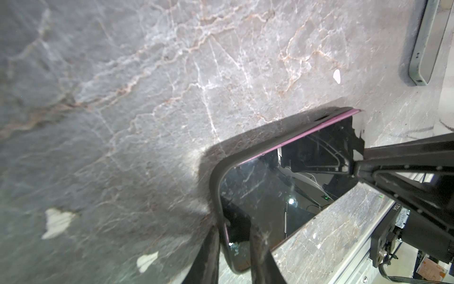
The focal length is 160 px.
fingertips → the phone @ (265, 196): 1 in
